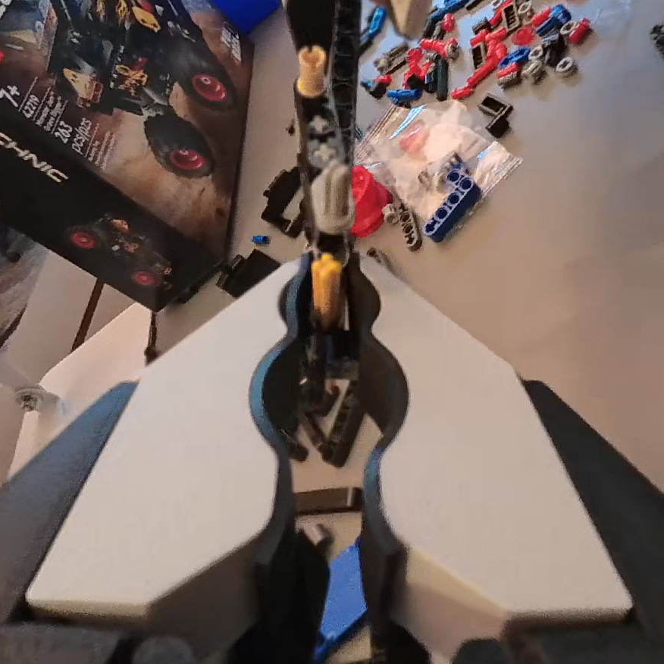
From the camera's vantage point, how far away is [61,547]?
2.74 inches

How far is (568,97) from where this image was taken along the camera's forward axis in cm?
26.2

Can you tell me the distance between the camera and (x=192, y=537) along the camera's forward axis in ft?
0.233

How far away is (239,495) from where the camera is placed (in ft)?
0.250

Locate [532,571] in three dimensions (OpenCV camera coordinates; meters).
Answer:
(0.022, 0.026, 0.067)

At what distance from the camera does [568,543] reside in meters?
0.070

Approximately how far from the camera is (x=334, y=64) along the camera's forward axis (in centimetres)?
13.8

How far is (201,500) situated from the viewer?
7.6 centimetres

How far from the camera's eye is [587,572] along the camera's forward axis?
6.7cm

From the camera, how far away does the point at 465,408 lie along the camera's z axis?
0.090 meters

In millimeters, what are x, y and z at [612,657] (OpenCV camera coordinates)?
(27, 32, 60)
